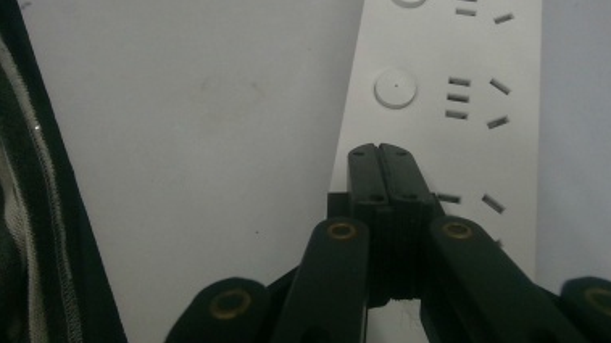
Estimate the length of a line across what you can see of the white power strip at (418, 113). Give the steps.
True size ≈ 6.6 cm
Opposite edges: (344, 112), (537, 117)
Size in the image = √((537 - 344)² + (117 - 112)²) = 193 px
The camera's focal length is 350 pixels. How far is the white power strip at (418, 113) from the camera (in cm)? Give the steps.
Depth = focal length × true size / size in the image = 350 × 6.6 / 193 = 12.0 cm
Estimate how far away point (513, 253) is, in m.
0.107
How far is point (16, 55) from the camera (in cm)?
16.4
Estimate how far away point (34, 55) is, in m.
0.164
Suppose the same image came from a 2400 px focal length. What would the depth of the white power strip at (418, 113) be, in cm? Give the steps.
Depth = focal length × true size / size in the image = 2400 × 6.6 / 193 = 82.1 cm
